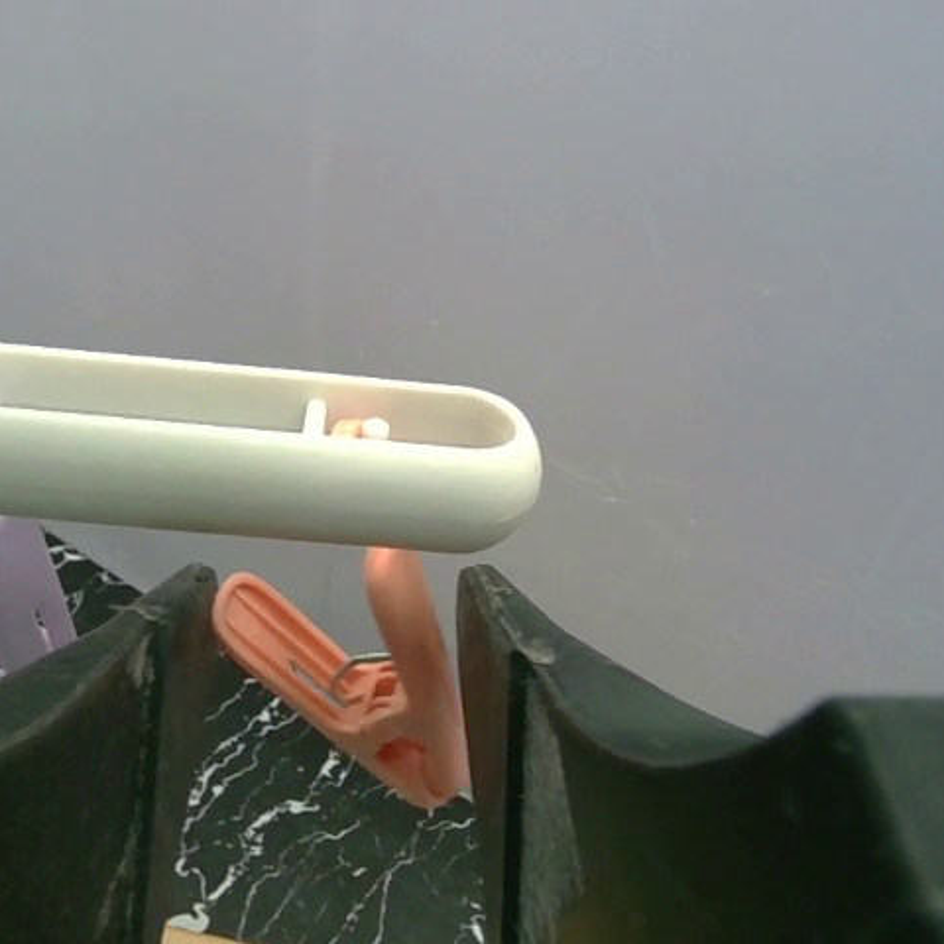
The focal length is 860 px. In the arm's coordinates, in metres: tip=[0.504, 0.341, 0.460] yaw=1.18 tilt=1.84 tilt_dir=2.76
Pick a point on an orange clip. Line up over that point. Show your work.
Orange clip: pixel (378, 703)
Going straight down, the gripper lands at: (332, 581)
Offset right in the picture ≈ 0.009 m
Offset up in the picture ≈ -0.008 m
Picture right, in the arm's axes = (cos(yaw), sin(yaw)) = (cos(1.18), sin(1.18)) = (0.381, 0.925)
Picture up, in the arm's axes = (-sin(yaw), cos(yaw)) = (-0.925, 0.381)
Move = offset right × picture right + offset up × picture up = 0.009 × (0.381, 0.925) + (-0.008) × (-0.925, 0.381) = (0.011, 0.005) m
Target = tip + move = (0.504, 0.341) + (0.011, 0.005) = (0.515, 0.346) m
Length of the move = √(0.011² + 0.005²) = 0.012 m
Lined up before the move (within 0.02 m)? 0.012 < 0.02, so yes
